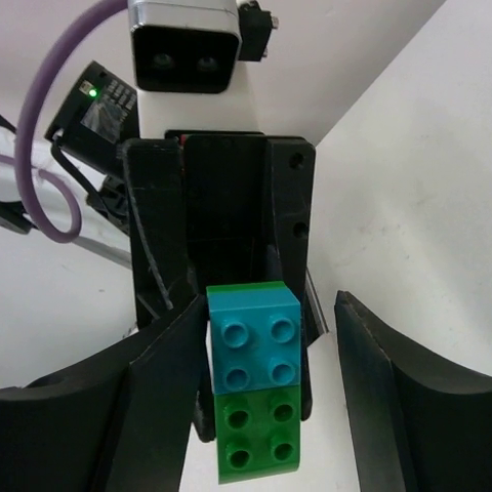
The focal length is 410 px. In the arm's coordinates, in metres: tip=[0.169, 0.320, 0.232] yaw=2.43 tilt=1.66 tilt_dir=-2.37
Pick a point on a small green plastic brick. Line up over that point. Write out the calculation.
Small green plastic brick: at (257, 422)
Spot straight below the gripper: (271, 301)
Gap right in the image ≈ -0.028 m
Gap up in the image ≈ -0.030 m
Image right, in the arm's axes = (cos(yaw), sin(yaw)) = (cos(2.43), sin(2.43)) = (-0.757, 0.653)
Image up, in the arm's axes = (-sin(yaw), cos(yaw)) = (-0.653, -0.757)
Move = gap right × image right + gap up × image up = -0.028 × (-0.757, 0.653) + (-0.030) × (-0.653, -0.757) = (0.041, 0.004) m
Target = tip + move = (0.169, 0.320) + (0.041, 0.004) = (0.210, 0.324) m
Distance to move = √(0.041² + 0.004²) = 0.041 m
Lined up before moving (within 0.02 m)? 0.041 ≥ 0.02, so no
